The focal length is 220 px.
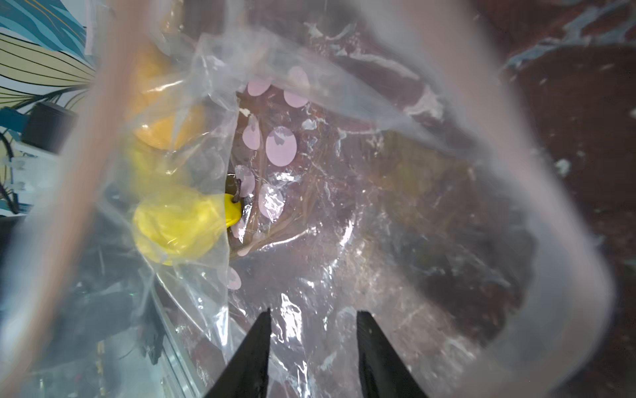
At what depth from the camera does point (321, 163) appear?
0.484ft

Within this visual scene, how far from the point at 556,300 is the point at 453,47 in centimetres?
10.3

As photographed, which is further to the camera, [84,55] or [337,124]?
[84,55]

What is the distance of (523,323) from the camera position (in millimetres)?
89

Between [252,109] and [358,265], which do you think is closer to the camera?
[358,265]

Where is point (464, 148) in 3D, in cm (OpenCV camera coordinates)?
(6.7, -1.9, 9.9)

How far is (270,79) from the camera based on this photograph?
0.174 meters

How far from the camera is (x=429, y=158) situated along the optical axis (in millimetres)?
108

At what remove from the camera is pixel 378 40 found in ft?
0.394

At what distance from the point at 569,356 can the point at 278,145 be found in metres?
0.176

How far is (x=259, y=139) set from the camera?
185 millimetres

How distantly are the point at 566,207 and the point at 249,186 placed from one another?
0.188 meters

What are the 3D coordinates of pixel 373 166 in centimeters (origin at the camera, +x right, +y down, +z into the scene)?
(3.4, -1.5, 12.5)

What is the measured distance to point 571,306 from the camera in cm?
8.1

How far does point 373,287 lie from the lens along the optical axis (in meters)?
0.129

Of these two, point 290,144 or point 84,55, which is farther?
point 84,55

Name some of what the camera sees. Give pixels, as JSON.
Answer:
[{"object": "pear", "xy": [178, 224]}]

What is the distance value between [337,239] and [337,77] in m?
0.093
